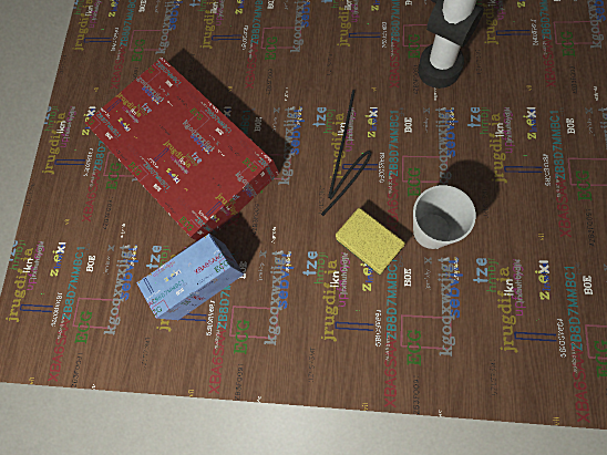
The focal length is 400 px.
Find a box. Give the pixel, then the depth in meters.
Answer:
[189, 278], 0.598 meters

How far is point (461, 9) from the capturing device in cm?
55.5

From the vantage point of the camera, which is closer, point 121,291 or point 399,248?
point 399,248

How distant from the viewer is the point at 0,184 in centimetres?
163.7

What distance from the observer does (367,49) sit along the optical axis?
754 millimetres

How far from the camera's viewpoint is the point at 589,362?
0.563 meters

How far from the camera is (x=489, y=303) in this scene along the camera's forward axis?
60.3cm

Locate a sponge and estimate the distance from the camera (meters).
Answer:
(369, 240), 0.621 meters

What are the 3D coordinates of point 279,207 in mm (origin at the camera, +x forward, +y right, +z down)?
(691, -41, -34)

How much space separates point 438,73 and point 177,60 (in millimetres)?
500

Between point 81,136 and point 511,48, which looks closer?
point 511,48

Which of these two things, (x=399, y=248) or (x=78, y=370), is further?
(x=78, y=370)

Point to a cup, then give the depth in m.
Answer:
(442, 216), 0.642 m

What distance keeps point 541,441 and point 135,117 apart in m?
1.379

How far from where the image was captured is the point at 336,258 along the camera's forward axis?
2.145 feet

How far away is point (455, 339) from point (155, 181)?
0.544m

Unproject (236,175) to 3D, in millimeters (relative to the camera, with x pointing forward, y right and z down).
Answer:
(654, -109, -85)

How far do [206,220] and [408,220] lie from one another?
329 millimetres

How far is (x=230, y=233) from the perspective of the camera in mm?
690

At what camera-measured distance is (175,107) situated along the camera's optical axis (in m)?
0.704
